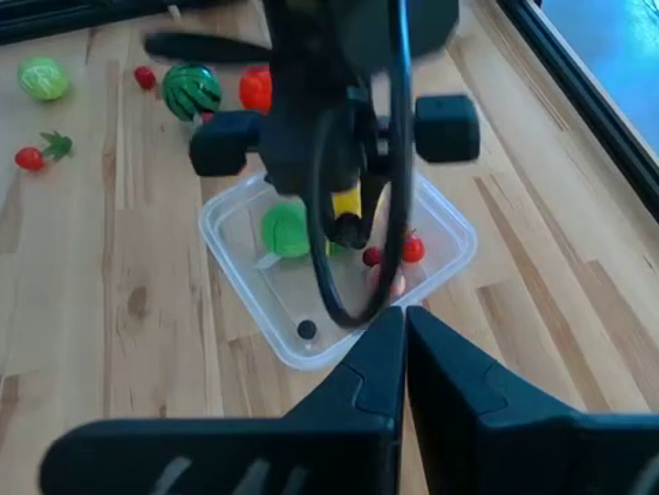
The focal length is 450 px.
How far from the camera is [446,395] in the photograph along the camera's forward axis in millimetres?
69

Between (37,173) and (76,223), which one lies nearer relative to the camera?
(76,223)

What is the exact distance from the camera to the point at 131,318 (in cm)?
39.9

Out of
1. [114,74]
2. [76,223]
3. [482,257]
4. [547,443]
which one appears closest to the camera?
[547,443]

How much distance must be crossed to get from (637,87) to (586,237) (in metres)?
1.51

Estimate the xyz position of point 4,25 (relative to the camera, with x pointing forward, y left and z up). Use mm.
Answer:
(604, 414, 283)

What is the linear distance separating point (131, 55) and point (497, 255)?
500mm

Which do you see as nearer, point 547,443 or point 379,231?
point 547,443

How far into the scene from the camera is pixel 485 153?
0.45 metres

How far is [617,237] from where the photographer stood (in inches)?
15.16

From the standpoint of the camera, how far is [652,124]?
4.638ft

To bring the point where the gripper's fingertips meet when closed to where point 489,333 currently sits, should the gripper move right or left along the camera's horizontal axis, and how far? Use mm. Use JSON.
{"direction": "right", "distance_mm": 112}

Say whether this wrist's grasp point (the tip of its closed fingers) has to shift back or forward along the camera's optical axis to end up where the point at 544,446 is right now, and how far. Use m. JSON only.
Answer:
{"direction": "back", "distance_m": 0.068}

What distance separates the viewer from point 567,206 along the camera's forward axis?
1.331 feet

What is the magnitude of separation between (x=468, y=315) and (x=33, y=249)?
1.337 feet

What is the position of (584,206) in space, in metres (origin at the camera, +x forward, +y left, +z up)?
(0.404, -0.239, 0.038)

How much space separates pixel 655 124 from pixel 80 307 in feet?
5.61

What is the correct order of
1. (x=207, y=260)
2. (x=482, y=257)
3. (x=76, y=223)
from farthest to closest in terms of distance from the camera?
(x=76, y=223) > (x=207, y=260) > (x=482, y=257)

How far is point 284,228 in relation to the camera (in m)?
0.39

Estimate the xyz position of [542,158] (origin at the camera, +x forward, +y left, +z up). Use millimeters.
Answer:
(435, -214, 89)

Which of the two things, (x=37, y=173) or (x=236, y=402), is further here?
(x=37, y=173)

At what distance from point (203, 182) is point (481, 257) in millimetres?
281

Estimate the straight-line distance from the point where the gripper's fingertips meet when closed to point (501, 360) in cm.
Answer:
27.5

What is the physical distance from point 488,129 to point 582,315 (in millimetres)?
212

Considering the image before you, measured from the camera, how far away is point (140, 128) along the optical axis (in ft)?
1.68

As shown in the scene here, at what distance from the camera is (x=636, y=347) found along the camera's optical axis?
0.34m

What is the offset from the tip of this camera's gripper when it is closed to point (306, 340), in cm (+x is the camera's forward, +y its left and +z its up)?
(26.4, 3.7, -5.7)
